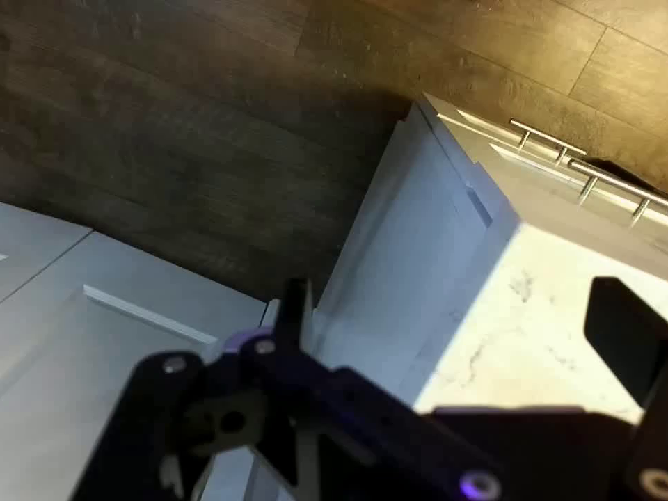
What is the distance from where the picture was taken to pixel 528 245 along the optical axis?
270mm

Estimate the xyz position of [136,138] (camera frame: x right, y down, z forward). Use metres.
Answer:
(-0.438, -0.249, 1.154)

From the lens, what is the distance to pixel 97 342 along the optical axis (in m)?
1.028

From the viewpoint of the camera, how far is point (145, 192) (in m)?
1.207

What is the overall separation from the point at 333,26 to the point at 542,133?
0.462 meters

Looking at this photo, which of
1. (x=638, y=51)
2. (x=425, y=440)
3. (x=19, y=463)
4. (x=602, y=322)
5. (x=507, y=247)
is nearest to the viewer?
(x=425, y=440)

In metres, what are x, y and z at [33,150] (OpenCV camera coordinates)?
(-0.679, -0.226, 1.191)

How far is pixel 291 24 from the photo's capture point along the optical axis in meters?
1.024

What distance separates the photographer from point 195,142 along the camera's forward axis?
1.145 metres

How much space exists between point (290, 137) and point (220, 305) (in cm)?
43.8

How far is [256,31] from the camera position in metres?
1.035

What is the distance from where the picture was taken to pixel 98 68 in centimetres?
110.0

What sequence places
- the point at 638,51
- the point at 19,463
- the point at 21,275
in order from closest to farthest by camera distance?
the point at 19,463
the point at 638,51
the point at 21,275

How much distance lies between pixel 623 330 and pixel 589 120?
41.37 inches

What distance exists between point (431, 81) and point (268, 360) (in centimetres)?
102.1

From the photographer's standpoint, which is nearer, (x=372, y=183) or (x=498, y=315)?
(x=498, y=315)

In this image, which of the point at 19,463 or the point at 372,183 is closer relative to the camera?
the point at 19,463

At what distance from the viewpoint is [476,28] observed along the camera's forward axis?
0.990 metres

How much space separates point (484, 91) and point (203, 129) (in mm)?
605

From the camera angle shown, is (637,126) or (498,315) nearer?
(498,315)

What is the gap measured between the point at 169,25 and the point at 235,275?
574 millimetres

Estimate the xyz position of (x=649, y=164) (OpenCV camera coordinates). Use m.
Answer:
(0.675, -0.184, 1.065)

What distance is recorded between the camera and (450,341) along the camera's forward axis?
11.85 inches
